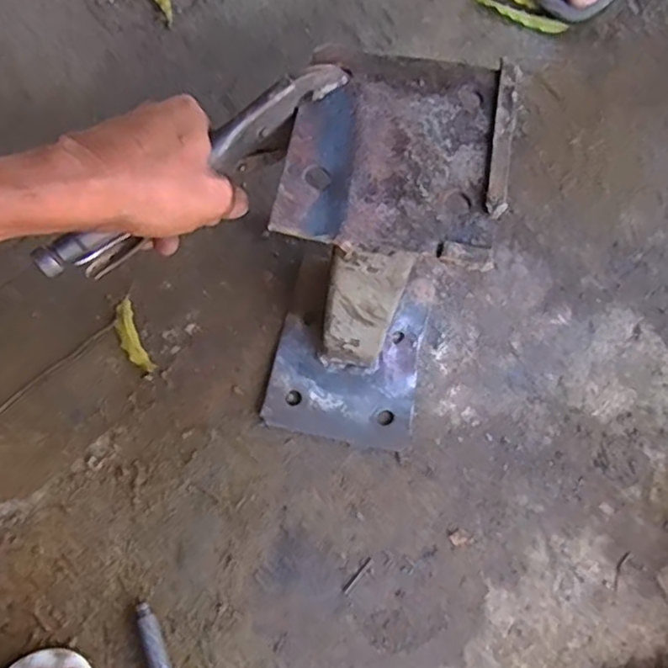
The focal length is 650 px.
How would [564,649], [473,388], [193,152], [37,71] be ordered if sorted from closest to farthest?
[193,152] → [564,649] → [473,388] → [37,71]

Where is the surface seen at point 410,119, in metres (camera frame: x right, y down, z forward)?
(0.046, -0.130, 0.392)

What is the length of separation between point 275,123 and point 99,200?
0.125 metres

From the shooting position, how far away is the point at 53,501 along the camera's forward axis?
0.532 m

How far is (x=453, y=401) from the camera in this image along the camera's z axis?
0.573 meters

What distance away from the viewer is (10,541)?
0.521 metres

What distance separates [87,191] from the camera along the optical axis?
12.14 inches

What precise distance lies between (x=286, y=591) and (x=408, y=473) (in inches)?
5.42

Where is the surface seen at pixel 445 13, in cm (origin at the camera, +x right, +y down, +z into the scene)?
(12.3, -35.5, 71.8)

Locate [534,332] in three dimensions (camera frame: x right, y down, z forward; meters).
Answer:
(0.184, -0.001, 0.597)

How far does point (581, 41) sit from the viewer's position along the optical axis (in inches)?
28.01

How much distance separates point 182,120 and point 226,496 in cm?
31.3

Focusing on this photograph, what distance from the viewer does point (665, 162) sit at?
0.667 metres

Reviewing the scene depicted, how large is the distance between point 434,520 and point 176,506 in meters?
0.214

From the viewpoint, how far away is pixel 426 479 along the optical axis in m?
0.548

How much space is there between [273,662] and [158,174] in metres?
0.377

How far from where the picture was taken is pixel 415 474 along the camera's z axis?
1.806ft

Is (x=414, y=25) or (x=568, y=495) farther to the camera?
(x=414, y=25)

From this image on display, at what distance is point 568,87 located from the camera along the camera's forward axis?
2.285 feet

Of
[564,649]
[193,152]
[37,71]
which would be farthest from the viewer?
[37,71]

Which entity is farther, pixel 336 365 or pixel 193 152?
pixel 336 365

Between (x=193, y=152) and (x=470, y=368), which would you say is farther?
(x=470, y=368)

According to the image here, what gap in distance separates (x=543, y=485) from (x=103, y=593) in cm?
36.9
